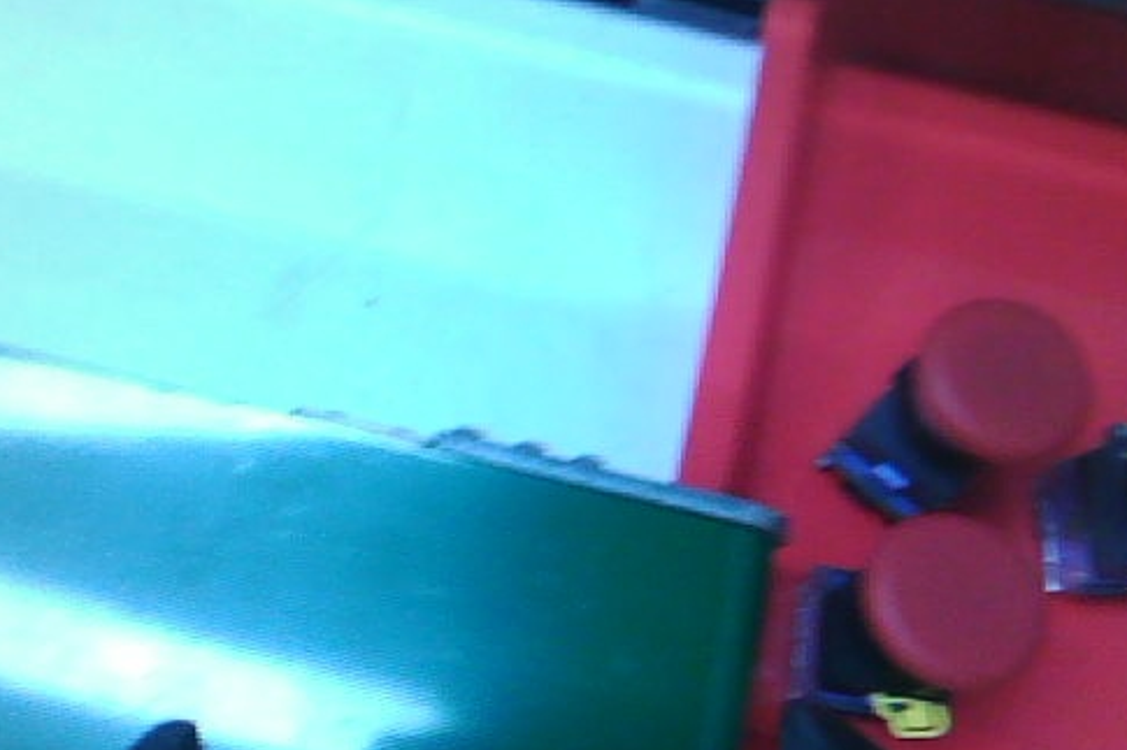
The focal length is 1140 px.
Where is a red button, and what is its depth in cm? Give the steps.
Location: (1000, 370)
Endpoints: (914, 380), (1090, 380)
Span in pixels = 1090 − 914 = 176 px
Real span ≈ 3.8 cm
Distance = focal length × real span / span in pixels = 1140 × 3.8 / 176 = 24.6 cm
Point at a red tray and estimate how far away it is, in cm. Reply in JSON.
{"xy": [965, 142], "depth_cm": 35.5}
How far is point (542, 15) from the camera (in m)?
0.366
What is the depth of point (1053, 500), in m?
0.317
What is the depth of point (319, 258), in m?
0.343
